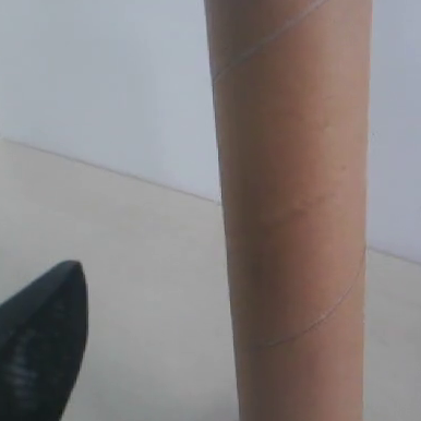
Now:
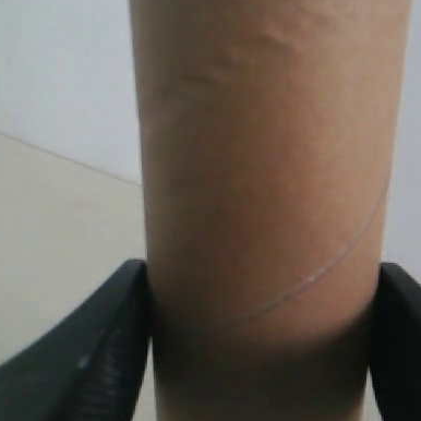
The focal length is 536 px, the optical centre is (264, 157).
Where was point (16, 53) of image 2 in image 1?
[61, 84]
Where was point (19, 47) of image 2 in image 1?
[63, 78]
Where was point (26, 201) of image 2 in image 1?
[87, 213]
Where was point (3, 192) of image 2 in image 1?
[67, 207]
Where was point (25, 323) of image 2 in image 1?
[108, 315]
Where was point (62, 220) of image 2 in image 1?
[120, 228]
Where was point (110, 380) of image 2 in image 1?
on the gripper
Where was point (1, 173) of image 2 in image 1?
[61, 190]
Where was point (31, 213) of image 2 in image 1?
[93, 223]
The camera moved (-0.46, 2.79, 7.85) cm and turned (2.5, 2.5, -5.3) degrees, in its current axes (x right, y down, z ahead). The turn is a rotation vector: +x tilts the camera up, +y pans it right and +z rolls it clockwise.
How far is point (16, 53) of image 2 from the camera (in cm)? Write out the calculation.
In image 1: (61, 84)
Lens distortion: small
With the camera's turn undone = (61, 84) rotated by (-2.5, -2.5, 5.3) degrees = (42, 87)
Shift in y = 87 - 53 = 34 px
Pixels from centre = 87 - 157 = -70 px
Depth = (focal length * move down - pixels from centre * move ahead) / shift = (536 * 2.79 - (-70) * 7.85) / 34 = (1495.44 - (-549.5)) / 34 = 2044.94 / 34 = 60.1 cm
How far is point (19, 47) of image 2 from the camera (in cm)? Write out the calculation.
In image 1: (63, 78)
Lens distortion: small
With the camera's turn undone = (63, 78) rotated by (-2.5, -2.5, 5.3) degrees = (44, 81)
Shift in y = 81 - 47 = 34 px
Pixels from centre = 81 - 157 = -76 px
Depth = (focal length * move down - pixels from centre * move ahead) / shift = (536 * 2.79 - (-76) * 7.85) / 34 = (1495.44 - (-596.6)) / 34 = 2092.04 / 34 = 61.5 cm
